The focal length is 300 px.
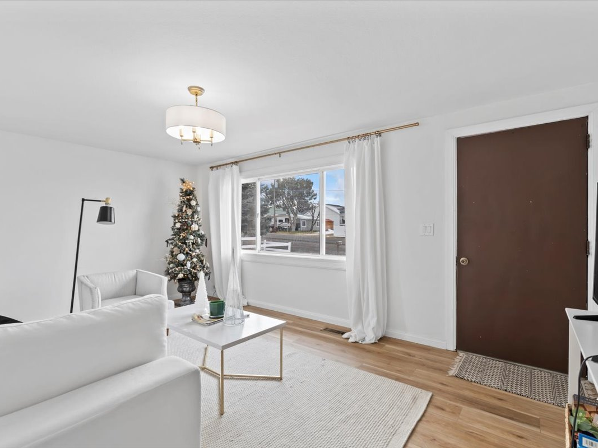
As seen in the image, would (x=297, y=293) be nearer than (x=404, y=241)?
No

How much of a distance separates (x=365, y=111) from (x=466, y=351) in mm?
2642

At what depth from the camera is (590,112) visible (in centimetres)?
235

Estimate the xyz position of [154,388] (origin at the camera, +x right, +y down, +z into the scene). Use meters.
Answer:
(-0.59, 0.68, 1.25)

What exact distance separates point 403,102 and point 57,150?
14.7 ft

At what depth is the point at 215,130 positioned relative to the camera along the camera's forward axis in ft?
7.98

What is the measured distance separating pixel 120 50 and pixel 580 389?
331cm

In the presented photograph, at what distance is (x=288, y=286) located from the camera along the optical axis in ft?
14.4

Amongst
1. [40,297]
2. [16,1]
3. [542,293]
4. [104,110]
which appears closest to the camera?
[16,1]

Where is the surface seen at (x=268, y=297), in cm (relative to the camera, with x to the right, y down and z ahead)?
(-47, 115, 467)

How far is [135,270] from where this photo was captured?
4.02 m

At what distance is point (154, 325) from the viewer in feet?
4.71

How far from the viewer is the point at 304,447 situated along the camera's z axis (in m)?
1.78

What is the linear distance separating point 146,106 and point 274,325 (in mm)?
2382

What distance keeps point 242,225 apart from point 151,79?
9.88 ft

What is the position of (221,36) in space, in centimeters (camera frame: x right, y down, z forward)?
(-47, -114, 183)

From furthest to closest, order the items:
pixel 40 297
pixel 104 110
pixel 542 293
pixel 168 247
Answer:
pixel 168 247
pixel 40 297
pixel 104 110
pixel 542 293

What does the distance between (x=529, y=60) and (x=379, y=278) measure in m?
2.32

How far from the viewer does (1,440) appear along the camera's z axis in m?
0.92

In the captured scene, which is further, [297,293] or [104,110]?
[297,293]

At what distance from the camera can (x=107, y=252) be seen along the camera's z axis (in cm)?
460

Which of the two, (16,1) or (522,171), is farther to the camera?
(522,171)

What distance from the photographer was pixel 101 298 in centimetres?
351
